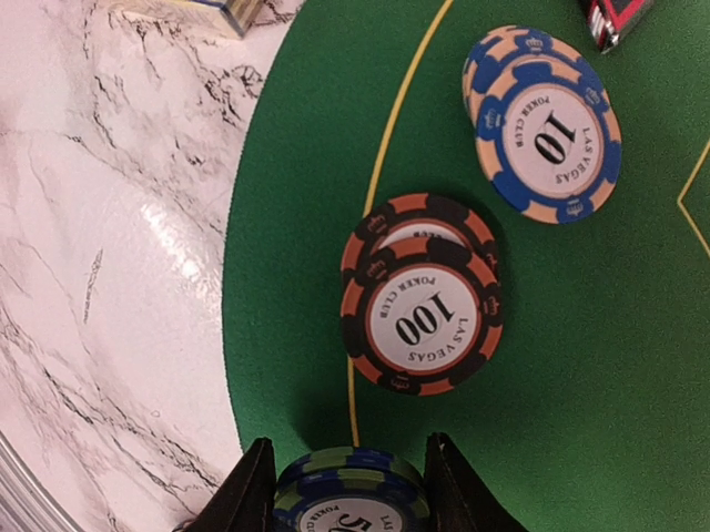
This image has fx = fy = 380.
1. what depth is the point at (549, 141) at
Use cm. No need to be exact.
It's about 8 cm away.
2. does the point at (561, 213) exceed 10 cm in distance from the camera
No
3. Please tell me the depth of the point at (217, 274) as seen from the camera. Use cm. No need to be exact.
About 11 cm.
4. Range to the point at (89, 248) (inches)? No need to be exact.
The camera is 4 in from the point at (89, 248).
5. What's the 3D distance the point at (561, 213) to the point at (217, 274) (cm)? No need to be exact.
I get 9 cm.
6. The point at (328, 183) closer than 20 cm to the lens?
Yes
